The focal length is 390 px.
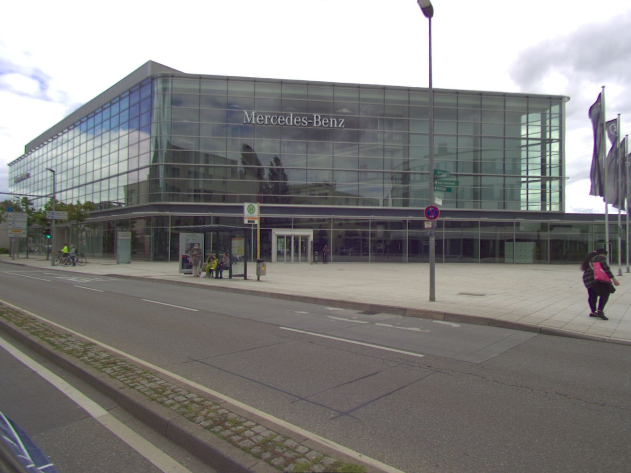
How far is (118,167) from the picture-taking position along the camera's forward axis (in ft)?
130

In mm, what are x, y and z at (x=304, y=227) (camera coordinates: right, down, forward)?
(-995, -793, 35255)

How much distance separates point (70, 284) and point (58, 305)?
18.3 ft

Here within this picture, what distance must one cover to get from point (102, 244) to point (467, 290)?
42628 mm

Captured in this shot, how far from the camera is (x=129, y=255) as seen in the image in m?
34.7

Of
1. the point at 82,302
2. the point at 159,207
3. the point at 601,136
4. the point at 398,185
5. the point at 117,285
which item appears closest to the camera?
the point at 82,302

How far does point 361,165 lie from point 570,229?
40314 mm

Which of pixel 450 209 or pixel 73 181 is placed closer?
pixel 450 209

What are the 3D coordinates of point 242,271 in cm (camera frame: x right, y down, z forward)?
(-373, 174, 2037)

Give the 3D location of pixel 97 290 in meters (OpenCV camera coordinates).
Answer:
(-6.55, 1.58, 12.01)

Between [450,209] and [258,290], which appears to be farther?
[450,209]

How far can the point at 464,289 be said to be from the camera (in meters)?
12.2

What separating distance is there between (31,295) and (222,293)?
16.1 ft

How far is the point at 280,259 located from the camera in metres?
32.8

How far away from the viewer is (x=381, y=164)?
3626cm

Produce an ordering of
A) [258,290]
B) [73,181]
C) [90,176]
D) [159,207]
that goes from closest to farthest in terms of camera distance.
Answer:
1. [258,290]
2. [159,207]
3. [90,176]
4. [73,181]

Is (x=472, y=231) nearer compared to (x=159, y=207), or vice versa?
(x=159, y=207)

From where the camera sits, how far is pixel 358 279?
15.9m

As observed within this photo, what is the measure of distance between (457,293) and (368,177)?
2638 cm

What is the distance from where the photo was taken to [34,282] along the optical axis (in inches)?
558

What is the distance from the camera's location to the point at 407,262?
97.5ft

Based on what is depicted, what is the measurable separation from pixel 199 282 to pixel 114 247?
3053cm

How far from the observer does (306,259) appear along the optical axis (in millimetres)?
32852
